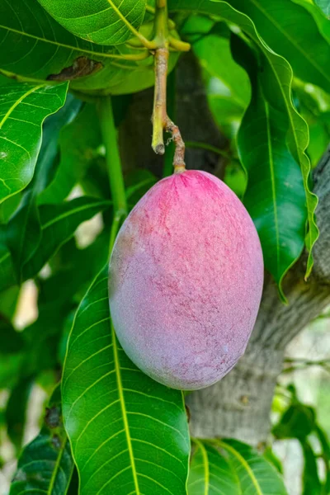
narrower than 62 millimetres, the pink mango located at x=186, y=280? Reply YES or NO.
NO
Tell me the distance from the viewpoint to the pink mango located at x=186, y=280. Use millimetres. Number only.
430
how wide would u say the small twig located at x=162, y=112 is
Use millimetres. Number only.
7
